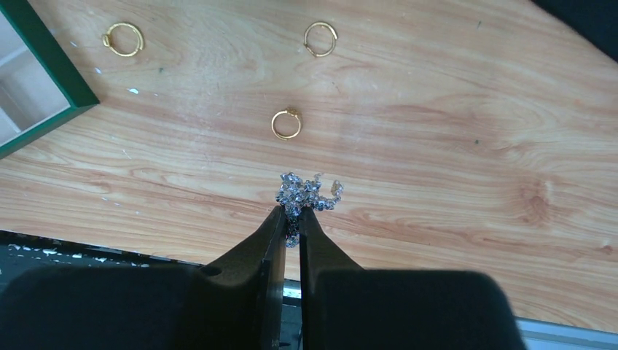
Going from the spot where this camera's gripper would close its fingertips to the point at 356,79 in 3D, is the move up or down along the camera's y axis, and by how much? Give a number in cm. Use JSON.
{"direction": "up", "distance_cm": 8.5}

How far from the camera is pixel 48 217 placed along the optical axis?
25.6cm

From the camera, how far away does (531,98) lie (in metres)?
0.22

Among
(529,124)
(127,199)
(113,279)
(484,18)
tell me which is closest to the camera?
(113,279)

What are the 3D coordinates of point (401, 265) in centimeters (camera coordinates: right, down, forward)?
(8.3, 8.1, 27.3)

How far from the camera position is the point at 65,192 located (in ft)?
0.81

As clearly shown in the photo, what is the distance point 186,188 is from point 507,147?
0.25 m

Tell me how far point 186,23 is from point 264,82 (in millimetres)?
62

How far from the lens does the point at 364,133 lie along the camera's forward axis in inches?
9.16

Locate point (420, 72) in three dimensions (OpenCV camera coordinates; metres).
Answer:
(0.080, -0.070, 0.218)

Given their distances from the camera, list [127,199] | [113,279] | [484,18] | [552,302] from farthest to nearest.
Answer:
[552,302] → [127,199] → [484,18] → [113,279]

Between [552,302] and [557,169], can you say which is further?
[552,302]

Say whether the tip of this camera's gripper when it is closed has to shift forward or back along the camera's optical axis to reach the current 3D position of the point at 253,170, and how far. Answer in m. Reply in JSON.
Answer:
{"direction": "forward", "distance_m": 0.093}

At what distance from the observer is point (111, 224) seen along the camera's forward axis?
10.19 inches

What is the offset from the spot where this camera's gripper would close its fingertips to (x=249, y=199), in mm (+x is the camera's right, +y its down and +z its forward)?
(-39, 2, 102)

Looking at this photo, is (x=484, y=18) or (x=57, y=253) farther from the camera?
(x=57, y=253)

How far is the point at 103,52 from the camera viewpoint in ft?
0.70

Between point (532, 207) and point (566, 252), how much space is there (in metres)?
0.06

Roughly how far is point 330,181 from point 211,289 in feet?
0.69

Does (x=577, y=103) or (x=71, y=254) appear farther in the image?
(x=71, y=254)

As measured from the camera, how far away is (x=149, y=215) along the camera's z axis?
0.838 ft

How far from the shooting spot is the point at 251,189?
0.813 feet

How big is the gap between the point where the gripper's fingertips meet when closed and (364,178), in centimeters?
11.0

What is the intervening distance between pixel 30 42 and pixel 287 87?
6.31 inches

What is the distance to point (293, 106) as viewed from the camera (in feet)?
0.74

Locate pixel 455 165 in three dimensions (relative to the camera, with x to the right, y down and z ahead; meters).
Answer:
(0.116, -0.006, 0.241)

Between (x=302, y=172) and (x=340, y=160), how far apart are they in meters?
0.03
